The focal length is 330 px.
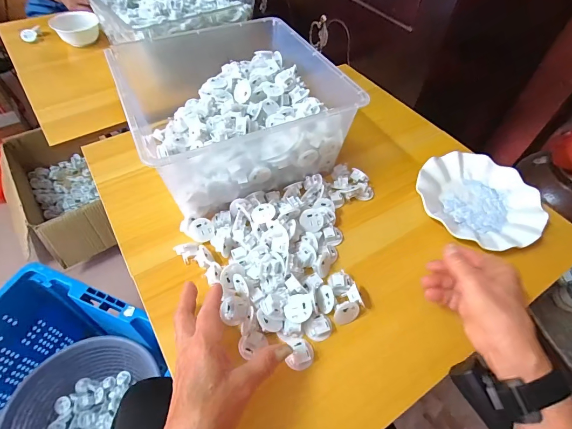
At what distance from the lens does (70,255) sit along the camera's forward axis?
98.7 centimetres

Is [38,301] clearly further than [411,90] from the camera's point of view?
Yes

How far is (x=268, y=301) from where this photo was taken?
0.386m

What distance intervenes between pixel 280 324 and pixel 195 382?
0.130 meters

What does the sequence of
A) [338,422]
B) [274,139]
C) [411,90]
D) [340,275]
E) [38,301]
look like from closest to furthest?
[338,422]
[340,275]
[274,139]
[411,90]
[38,301]

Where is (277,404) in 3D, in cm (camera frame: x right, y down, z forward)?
(-0.9, 20.1, 34.9)

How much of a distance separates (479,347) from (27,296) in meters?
0.841

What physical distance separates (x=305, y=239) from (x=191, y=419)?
0.245m

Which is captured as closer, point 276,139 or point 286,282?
point 286,282

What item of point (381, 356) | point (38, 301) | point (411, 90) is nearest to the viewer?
point (381, 356)

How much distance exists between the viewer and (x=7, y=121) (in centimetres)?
117.4

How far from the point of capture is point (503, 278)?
330 mm

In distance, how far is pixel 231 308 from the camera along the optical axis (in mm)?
385

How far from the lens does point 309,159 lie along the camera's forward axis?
488mm

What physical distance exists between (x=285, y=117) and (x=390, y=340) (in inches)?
13.10

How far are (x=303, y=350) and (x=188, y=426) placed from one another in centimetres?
14.6

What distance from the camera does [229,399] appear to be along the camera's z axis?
26.7 centimetres

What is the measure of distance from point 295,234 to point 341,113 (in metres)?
0.191

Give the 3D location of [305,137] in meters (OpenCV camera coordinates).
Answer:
(0.027, -0.108, 0.464)

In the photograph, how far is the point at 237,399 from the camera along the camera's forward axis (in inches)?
10.73

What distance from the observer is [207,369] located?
0.274 meters

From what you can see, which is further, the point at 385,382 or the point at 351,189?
the point at 351,189

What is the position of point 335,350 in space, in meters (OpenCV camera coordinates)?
(0.057, 0.157, 0.382)
